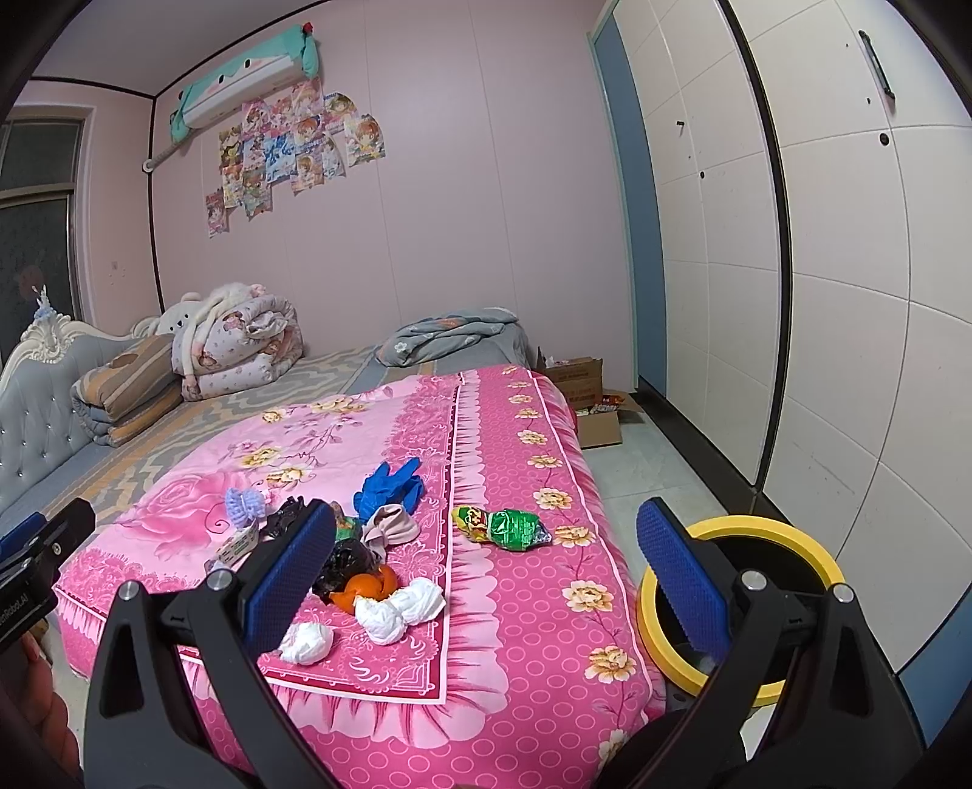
d(the green noodle wrapper at (514,530), the grey cloth at (430,338)) (cm)	113
farther item, the grey cloth at (430,338) vs the green noodle wrapper at (514,530)	grey cloth
the green noodle wrapper at (514,530) actual length (cm)	10
camera range to the pink flowered bedsheet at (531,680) (cm)	23
